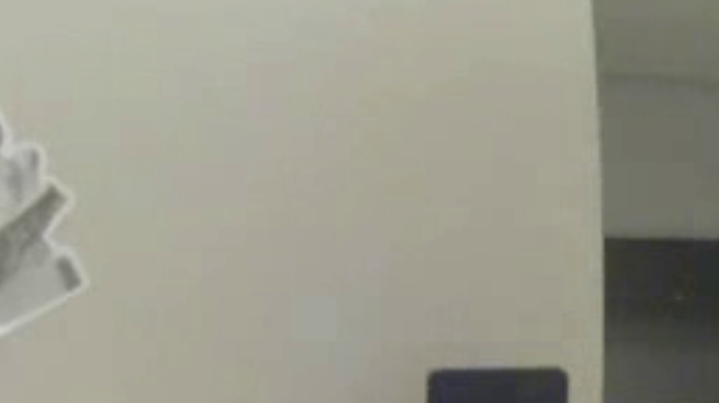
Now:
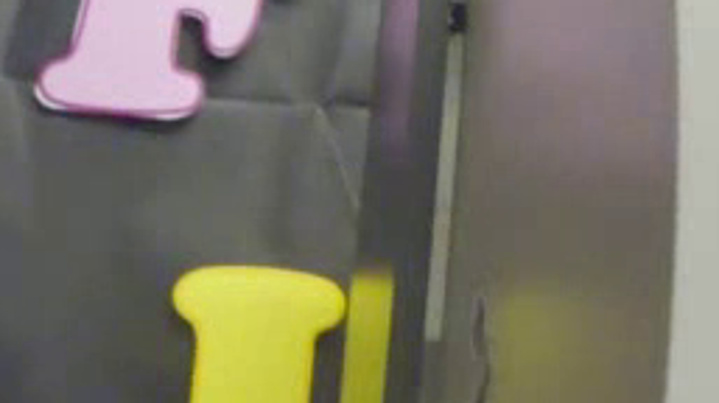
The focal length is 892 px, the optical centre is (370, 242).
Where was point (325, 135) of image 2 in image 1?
hidden
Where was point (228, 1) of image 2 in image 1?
out of view
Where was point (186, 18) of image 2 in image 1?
out of view
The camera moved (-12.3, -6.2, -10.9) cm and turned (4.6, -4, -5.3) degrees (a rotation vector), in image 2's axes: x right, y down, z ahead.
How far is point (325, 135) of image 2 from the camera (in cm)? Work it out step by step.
Same point in image 1: hidden, so can't triangulate
Estimated depth ≈ 85.1 cm
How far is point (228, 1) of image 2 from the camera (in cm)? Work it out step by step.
Same point in image 1: out of view, so can't triangulate
Estimated depth ≈ 87.2 cm
